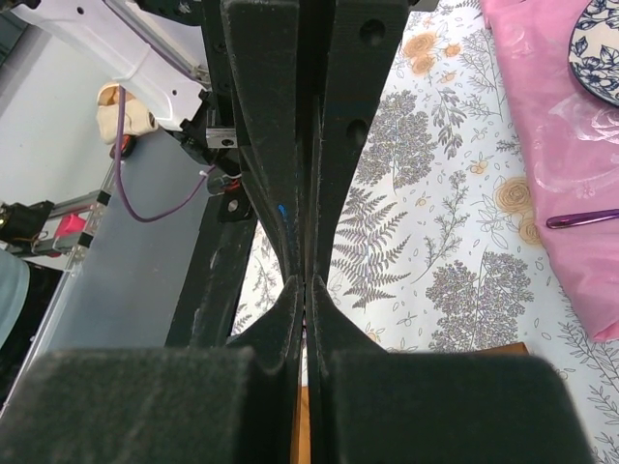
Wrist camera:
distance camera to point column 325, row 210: 14.3 cm.
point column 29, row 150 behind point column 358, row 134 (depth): 189.6 cm.
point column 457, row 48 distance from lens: 47.8 cm.
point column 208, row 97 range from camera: 49.3 cm.
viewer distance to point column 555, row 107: 36.0 cm.
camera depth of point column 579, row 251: 29.7 cm.
